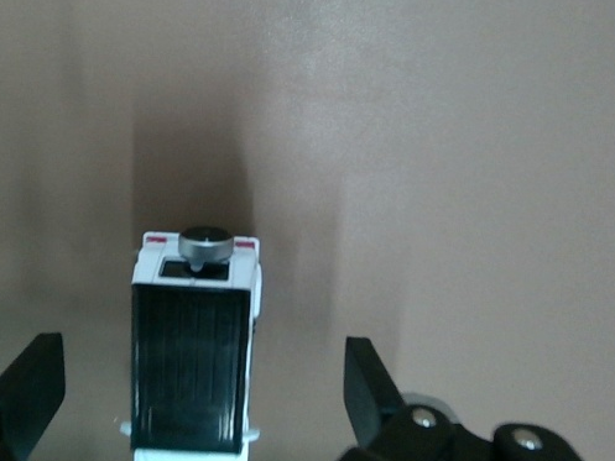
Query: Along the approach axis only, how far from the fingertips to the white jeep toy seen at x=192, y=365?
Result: approximately 0.006 metres
